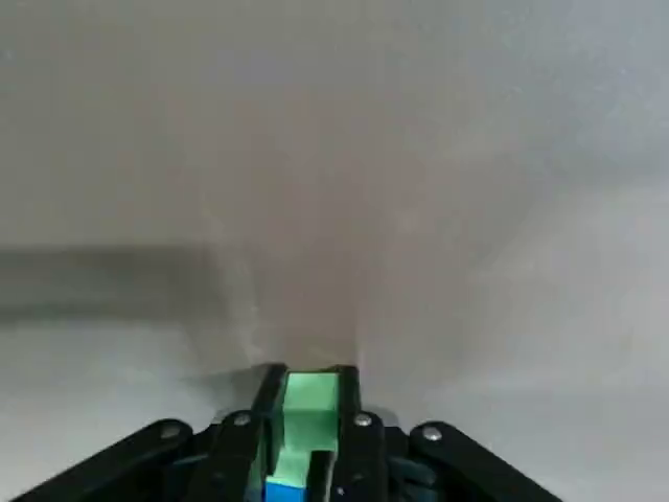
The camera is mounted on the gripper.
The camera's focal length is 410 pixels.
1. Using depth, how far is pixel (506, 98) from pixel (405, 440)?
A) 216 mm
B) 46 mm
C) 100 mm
C
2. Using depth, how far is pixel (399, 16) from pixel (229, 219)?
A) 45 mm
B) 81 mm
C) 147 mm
B
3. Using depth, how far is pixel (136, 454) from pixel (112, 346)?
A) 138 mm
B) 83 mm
B
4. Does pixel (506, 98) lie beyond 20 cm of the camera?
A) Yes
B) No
B
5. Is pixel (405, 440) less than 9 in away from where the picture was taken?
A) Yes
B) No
A
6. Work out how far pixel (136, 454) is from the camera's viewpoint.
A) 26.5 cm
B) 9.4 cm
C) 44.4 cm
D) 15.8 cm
B
